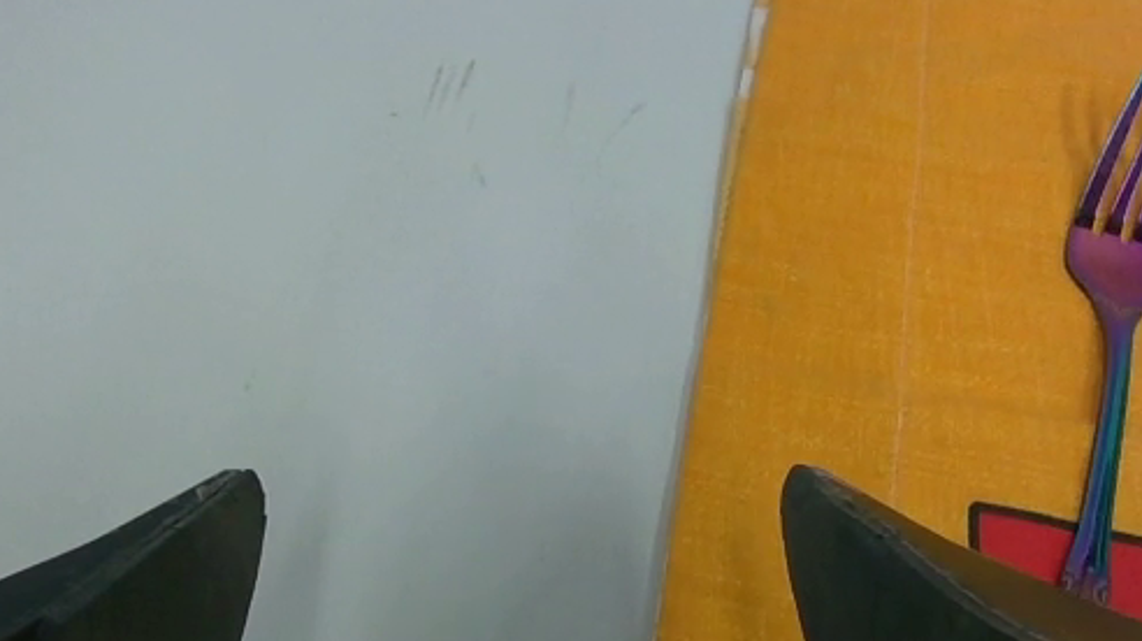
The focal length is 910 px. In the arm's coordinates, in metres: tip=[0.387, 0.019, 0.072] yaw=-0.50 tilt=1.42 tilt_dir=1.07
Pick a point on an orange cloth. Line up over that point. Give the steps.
Orange cloth: pixel (971, 15)
Spot straight below the gripper: (522, 597)
Offset right in the picture ≈ 0.137 m
Offset up in the picture ≈ 0.177 m
Picture right, in the arm's axes = (cos(yaw), sin(yaw)) = (cos(-0.50), sin(-0.50)) = (0.878, -0.479)
Picture up, in the arm's axes = (-sin(yaw), cos(yaw)) = (0.479, 0.878)
Move = offset right × picture right + offset up × picture up = 0.137 × (0.878, -0.479) + 0.177 × (0.479, 0.878) = (0.205, 0.090) m
Target = tip + move = (0.387, 0.019) + (0.205, 0.090) = (0.592, 0.109) m
Distance to move = √(0.205² + 0.090²) = 0.224 m
Lined up before the move (within 0.02 m)? 0.224 ≥ 0.02, so no
